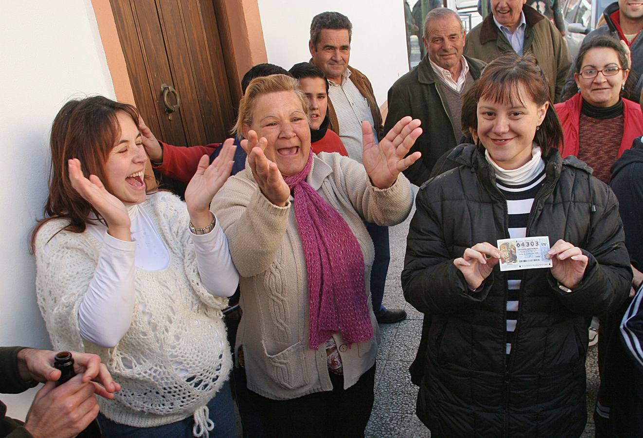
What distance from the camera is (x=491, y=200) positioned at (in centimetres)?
184

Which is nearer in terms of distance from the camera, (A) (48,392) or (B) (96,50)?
(A) (48,392)

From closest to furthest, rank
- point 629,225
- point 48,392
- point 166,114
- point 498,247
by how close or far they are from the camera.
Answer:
1. point 48,392
2. point 498,247
3. point 629,225
4. point 166,114

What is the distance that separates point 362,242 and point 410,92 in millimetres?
1930

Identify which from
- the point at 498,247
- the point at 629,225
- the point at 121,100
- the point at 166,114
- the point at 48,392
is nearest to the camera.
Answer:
the point at 48,392

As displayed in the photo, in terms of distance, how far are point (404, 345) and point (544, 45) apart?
111 inches

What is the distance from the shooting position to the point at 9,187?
183 cm

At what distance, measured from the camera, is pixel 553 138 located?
6.54 ft

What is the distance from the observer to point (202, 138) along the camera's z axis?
3637 mm

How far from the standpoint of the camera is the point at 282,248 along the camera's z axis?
2.04 m

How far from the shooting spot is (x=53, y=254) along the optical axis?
1689 mm

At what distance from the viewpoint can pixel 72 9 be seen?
2.30m

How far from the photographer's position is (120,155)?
6.02 feet

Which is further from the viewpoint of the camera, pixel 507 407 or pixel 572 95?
pixel 572 95

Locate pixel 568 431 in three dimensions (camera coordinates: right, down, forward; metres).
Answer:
(0.90, 0.78, 1.91)

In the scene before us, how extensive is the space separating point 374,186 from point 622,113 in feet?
5.80

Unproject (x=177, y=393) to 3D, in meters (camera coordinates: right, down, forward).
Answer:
(-0.49, 0.59, 1.76)

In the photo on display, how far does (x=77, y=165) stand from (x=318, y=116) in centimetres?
180

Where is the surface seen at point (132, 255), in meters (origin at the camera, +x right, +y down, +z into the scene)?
(-0.59, 0.11, 1.62)

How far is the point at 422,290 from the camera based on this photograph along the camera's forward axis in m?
1.85

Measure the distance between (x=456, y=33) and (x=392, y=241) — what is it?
7.08 feet

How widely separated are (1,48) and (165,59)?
58.7 inches

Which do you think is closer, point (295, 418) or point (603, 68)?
point (295, 418)
